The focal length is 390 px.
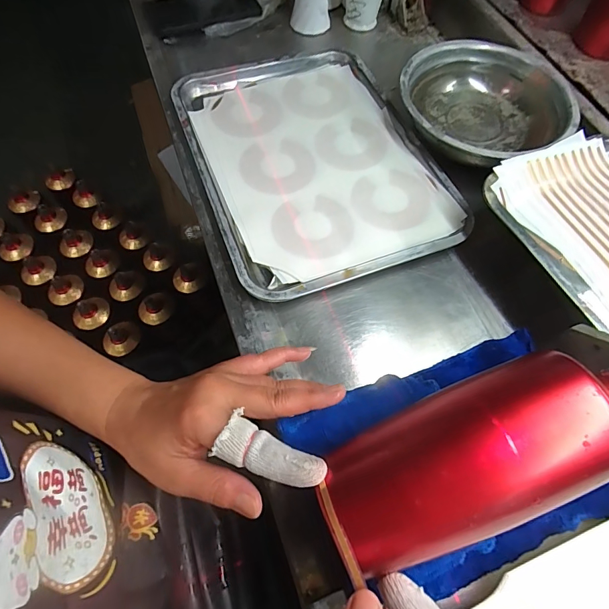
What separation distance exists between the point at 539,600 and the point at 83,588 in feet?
0.957

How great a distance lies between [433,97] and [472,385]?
417mm

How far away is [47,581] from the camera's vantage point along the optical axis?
8.04 inches

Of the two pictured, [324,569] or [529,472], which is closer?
[529,472]

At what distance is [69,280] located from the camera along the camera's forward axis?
87.3 centimetres

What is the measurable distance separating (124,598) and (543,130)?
0.589m

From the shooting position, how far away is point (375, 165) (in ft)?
1.509

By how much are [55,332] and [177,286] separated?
57.1 cm

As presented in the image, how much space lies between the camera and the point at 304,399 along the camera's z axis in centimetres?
26.7

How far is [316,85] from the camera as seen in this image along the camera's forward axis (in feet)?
1.727

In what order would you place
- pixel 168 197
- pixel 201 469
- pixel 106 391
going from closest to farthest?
pixel 201 469 → pixel 106 391 → pixel 168 197

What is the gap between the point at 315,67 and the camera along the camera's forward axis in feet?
1.772

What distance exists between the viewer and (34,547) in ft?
0.653

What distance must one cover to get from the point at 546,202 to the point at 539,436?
248 mm

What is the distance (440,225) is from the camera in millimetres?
412

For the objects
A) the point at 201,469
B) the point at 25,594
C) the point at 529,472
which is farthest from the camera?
the point at 201,469

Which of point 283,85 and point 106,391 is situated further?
point 283,85

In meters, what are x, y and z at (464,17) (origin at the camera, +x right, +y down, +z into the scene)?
(0.250, -0.451, 0.614)

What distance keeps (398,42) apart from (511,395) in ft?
1.923

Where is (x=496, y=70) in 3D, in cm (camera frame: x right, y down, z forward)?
(24.4, -29.8, 49.9)

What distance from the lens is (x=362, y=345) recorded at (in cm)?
36.5

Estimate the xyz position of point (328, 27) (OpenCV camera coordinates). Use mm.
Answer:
(36, -419, 592)

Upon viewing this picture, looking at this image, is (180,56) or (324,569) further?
(180,56)
